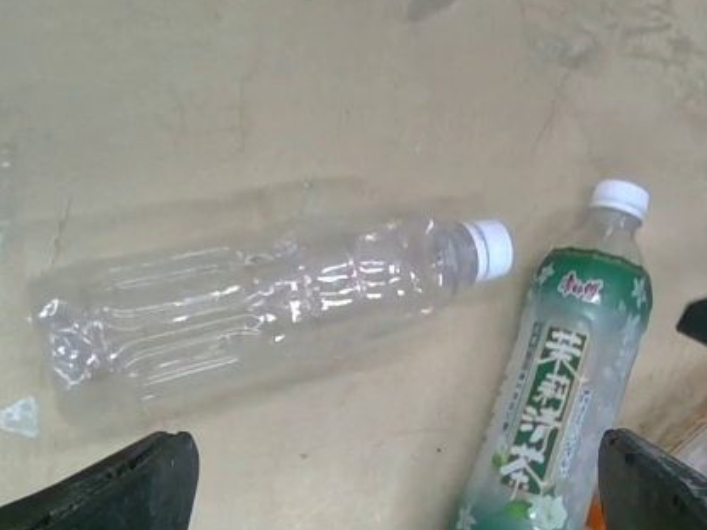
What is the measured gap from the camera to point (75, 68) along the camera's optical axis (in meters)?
0.333

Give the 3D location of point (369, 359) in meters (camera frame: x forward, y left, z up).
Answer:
(0.373, -0.009, -0.049)

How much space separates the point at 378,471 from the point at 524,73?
232mm

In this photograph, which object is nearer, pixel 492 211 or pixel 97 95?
pixel 97 95

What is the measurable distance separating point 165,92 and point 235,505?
0.193 meters

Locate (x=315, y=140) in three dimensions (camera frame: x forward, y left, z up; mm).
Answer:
(368, 18, 60)

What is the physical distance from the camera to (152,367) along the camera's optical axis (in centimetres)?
33.7

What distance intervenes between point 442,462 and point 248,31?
0.237 metres

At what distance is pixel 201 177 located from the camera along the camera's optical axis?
0.349m

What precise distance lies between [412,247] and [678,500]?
29.1cm

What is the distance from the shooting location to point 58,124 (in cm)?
33.0

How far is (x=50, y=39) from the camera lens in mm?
330

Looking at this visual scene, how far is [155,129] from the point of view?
343mm

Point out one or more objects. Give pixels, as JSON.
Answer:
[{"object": "clear bottle", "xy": [243, 310]}]

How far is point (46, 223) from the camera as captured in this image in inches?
12.82

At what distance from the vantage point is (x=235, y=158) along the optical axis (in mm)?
354

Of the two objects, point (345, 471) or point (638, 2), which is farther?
point (638, 2)
